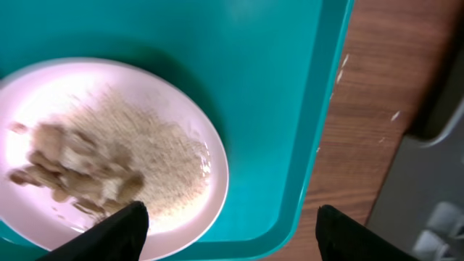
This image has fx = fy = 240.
Could you tell me how far to the left or right the teal tray @ column 245, row 53 is from the fingers (cm)? Format: JSON Count left as positive. Answer: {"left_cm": -1.0}
From the hand camera, give the teal tray @ column 245, row 53's vertical offset from the gripper centerline. Give it in cm. Format: JSON Count up as positive. Answer: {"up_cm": 4.7}
How far back from the lens is the teal tray @ column 245, row 53 (cm)? Format: JSON Answer: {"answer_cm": 17.8}
